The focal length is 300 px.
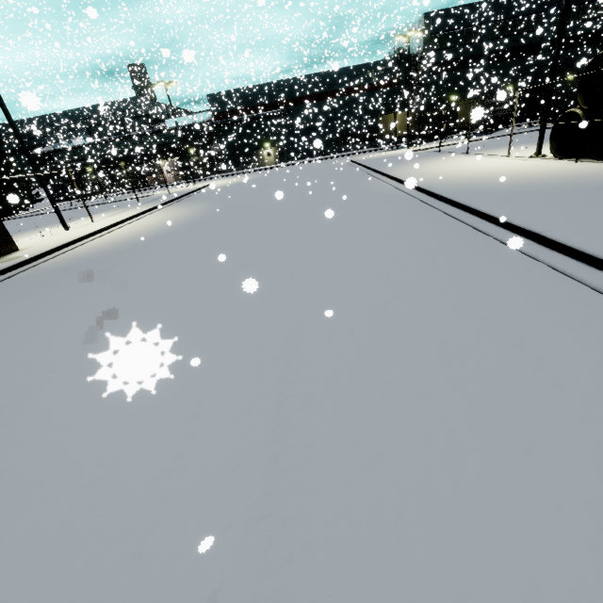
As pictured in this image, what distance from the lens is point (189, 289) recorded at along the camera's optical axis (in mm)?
6758

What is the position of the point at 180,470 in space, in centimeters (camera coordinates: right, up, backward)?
(-111, -156, -277)

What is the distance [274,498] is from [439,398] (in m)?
1.83

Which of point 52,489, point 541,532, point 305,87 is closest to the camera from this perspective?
point 541,532

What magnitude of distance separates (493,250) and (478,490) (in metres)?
5.21

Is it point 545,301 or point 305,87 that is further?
point 305,87

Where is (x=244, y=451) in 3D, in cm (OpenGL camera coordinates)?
(-54, -142, -286)

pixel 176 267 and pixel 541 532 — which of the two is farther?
pixel 176 267

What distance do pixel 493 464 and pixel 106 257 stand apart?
12.3m

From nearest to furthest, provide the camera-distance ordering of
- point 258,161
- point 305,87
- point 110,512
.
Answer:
point 110,512, point 305,87, point 258,161

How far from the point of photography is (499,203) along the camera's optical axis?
8.08 metres

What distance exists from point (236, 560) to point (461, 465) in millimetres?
1821

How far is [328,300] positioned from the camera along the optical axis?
208 inches

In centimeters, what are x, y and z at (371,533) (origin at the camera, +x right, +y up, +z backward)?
(49, -162, -211)

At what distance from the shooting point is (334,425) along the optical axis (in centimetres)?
294

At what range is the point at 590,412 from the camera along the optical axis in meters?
2.65

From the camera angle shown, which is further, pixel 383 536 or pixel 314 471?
pixel 314 471

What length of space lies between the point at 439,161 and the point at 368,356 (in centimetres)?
1870

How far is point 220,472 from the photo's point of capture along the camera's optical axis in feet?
8.87

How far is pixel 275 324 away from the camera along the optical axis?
4812 mm

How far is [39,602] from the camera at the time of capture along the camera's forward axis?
2.06 m

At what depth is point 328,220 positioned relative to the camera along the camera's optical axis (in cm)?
1059

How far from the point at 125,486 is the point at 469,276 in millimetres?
5566
